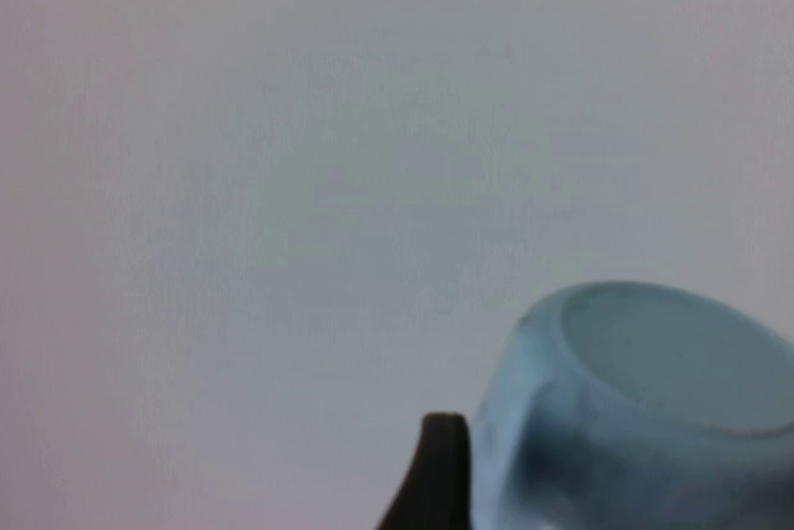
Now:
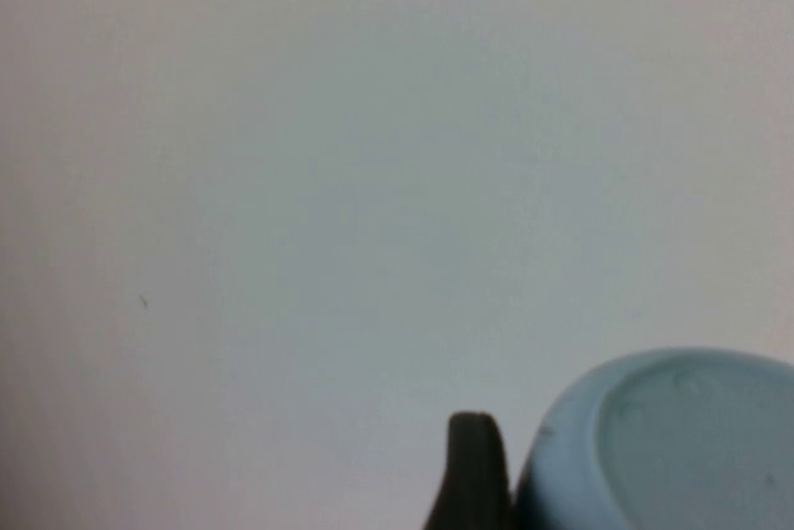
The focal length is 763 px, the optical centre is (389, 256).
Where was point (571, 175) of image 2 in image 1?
[416, 167]
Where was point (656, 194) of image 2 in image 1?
[497, 183]
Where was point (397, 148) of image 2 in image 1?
[239, 146]
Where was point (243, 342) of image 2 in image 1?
[89, 359]
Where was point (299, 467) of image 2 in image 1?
[159, 484]
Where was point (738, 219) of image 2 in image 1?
[575, 204]
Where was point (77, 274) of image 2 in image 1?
out of view
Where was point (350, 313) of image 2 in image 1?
[202, 320]
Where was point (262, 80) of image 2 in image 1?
[90, 77]
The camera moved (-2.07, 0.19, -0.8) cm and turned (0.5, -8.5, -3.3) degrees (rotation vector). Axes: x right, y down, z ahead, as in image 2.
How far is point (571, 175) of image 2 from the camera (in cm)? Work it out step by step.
Same point in image 1: (416, 167)
Lens distortion: small
Corrected for the turn = (416, 167) rotated by (-0.5, 8.5, 3.3) degrees = (536, 177)
Disparity in x = 536 − 571 = -35 px
Pixels from centre = 536 − 389 = 147 px
Depth = (focal length × move right − pixels from centre × move ahead) ÷ disparity = (763 × (-2.07) − 147 × (-0.8)) ÷ (-35) = (-1579.41 − (-117.6)) ÷ (-35) = -1461.81 ÷ (-35) = 41.8 cm
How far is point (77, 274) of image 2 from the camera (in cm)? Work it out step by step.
Same point in image 1: out of view, so can't triangulate
Estimated depth ≈ 56.2 cm
